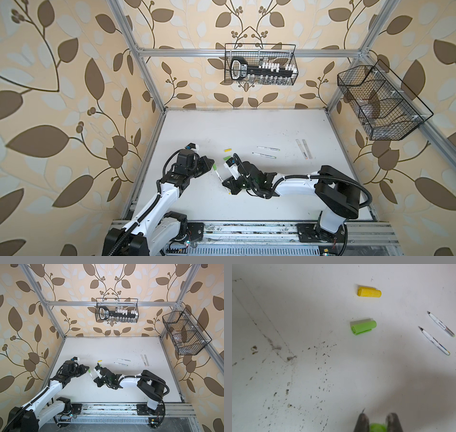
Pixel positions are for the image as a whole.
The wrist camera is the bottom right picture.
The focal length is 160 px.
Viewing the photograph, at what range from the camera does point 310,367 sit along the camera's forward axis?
7.85 inches

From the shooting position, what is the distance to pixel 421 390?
310 millimetres

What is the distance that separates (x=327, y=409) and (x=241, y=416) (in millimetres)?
81

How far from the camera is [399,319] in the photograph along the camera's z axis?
0.28 m

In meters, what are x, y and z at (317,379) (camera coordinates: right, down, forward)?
(-0.028, 0.033, 0.203)

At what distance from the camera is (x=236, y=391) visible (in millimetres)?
167

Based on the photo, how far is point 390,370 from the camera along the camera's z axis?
10.44 inches

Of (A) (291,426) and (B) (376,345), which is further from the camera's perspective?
(B) (376,345)

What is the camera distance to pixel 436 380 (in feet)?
1.12

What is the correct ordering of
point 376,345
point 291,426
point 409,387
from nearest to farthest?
point 291,426, point 376,345, point 409,387

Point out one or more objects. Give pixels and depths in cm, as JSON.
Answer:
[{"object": "yellow cap", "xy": [369, 291], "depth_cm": 23.3}, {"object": "loose green cap", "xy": [363, 327], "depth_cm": 22.7}]

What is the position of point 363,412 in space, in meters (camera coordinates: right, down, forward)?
(0.030, 0.084, 0.236)

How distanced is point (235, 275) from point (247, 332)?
0.161 ft

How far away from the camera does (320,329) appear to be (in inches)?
8.06

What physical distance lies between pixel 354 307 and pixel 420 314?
17.2cm

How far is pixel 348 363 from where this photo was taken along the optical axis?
22.4 cm

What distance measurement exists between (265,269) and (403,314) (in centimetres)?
22.2

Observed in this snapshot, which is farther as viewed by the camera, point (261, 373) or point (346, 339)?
point (346, 339)
